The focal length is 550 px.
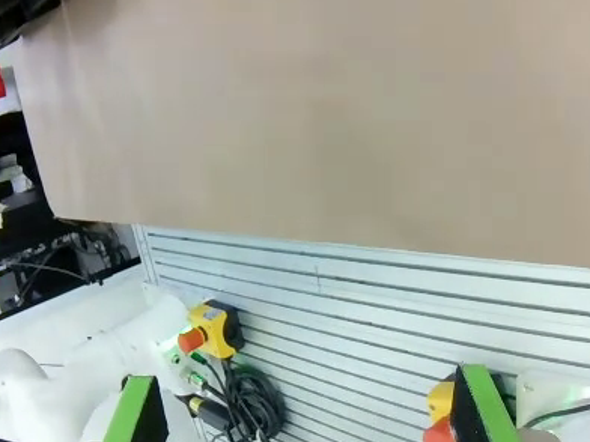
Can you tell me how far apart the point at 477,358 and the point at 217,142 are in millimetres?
380

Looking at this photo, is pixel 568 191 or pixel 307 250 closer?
pixel 568 191

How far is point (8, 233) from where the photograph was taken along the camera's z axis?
2.826 m

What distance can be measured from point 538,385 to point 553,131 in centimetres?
33.5

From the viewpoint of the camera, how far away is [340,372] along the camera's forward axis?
781 millimetres

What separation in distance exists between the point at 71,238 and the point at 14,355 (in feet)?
9.176

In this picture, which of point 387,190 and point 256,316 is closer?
point 387,190

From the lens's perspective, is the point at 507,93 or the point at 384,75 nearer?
the point at 507,93

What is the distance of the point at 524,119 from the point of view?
0.334 meters

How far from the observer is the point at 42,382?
82.5cm

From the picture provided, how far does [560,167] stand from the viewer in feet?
1.073

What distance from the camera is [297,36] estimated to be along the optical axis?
0.448 meters

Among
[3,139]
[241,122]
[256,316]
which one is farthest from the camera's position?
[3,139]

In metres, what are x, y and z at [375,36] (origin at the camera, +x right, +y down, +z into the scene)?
(0.061, -0.139, 0.395)

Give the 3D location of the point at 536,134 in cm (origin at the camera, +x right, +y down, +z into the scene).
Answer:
(15.8, -5.7, 33.1)

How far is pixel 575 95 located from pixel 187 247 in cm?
77.6

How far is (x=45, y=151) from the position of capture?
0.962 metres

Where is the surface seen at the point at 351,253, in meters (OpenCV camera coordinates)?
(0.071, 0.041, 0.684)

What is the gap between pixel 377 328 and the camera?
697 millimetres

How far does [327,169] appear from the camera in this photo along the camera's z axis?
0.476m

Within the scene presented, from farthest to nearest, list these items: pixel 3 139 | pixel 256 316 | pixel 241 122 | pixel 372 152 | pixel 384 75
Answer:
pixel 3 139 → pixel 256 316 → pixel 241 122 → pixel 372 152 → pixel 384 75

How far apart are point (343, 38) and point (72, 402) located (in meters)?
0.742

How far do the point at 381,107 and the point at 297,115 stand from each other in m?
0.092
